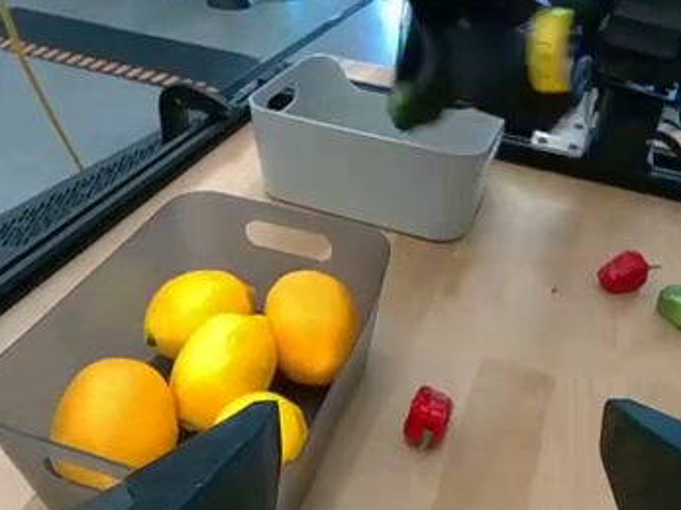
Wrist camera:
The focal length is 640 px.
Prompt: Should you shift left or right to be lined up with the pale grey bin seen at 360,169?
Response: Left.

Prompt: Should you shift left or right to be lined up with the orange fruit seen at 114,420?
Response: Left.

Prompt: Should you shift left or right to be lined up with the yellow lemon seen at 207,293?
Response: Left.

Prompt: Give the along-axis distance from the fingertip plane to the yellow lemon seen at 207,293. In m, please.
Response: 0.249 metres.

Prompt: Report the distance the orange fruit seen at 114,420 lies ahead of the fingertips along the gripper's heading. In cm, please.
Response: 15.9 centimetres.

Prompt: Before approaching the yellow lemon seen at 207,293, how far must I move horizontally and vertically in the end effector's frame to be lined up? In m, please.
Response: 0.111 metres to the left, 0.048 metres down.

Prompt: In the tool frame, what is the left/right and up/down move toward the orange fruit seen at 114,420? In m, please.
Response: 0.133 metres to the left, 0.081 metres down.

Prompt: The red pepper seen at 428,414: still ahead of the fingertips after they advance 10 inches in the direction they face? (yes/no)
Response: No.

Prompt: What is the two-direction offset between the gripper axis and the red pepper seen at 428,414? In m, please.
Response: 0.013 metres to the right, 0.105 metres down.

